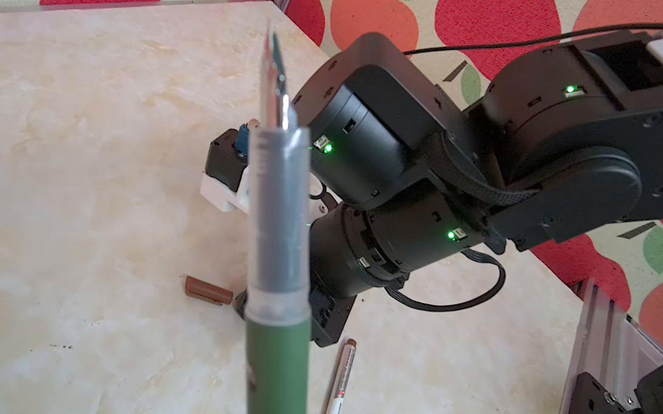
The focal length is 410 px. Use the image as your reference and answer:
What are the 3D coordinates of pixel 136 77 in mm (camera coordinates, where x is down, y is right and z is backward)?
(-144, -234, -458)

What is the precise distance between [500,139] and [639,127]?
0.166 feet

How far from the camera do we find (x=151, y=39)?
1.697 feet

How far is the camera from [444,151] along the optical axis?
181 mm

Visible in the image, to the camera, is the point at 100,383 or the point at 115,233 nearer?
the point at 100,383

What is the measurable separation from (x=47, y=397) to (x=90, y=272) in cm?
9.0

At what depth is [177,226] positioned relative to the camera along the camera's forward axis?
36.7cm

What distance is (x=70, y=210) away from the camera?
0.32 metres

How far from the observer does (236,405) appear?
0.990ft

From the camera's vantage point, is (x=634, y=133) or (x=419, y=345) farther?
(x=419, y=345)

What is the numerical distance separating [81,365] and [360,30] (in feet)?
2.29

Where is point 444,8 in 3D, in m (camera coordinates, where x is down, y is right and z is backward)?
(-0.301, 0.174, -0.694)

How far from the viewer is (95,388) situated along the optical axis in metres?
0.26

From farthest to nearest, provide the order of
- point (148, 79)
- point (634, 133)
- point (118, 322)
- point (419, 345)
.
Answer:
point (148, 79)
point (419, 345)
point (118, 322)
point (634, 133)

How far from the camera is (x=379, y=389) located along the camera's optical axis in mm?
379

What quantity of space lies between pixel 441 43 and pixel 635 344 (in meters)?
0.52

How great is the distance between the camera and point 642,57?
178 millimetres
